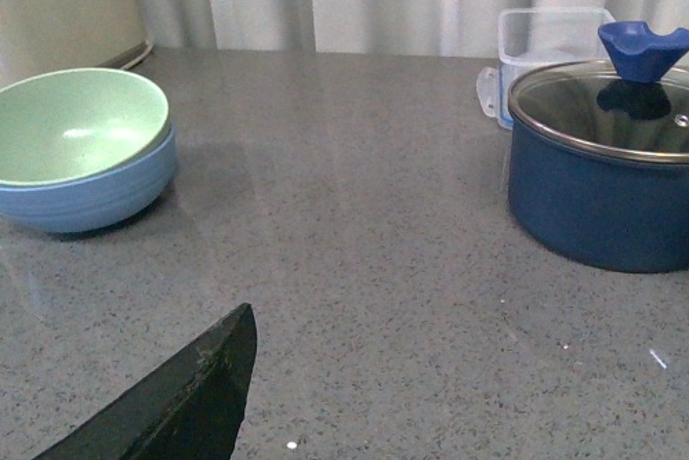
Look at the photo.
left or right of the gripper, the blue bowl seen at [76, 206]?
My answer: left.
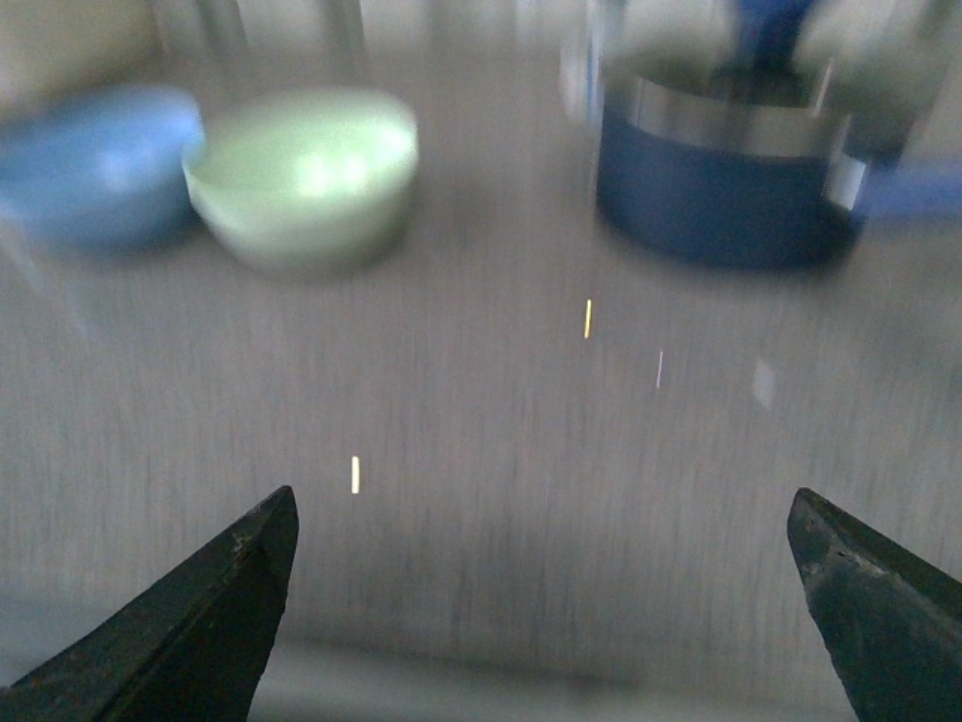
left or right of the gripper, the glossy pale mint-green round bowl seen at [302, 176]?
My answer: left.
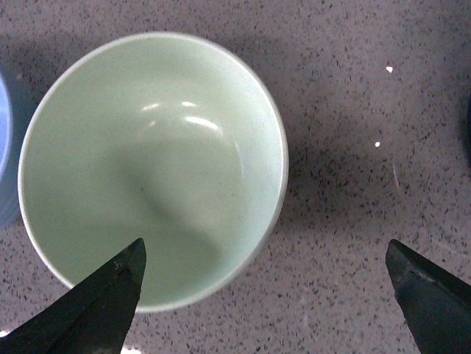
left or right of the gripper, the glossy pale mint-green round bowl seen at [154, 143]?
My answer: left.
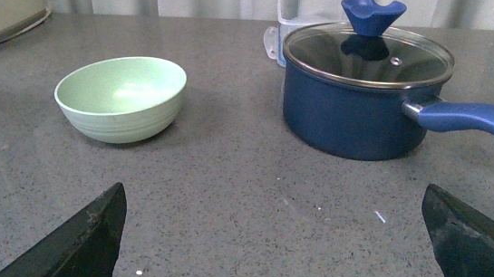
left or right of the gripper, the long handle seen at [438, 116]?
My answer: right.
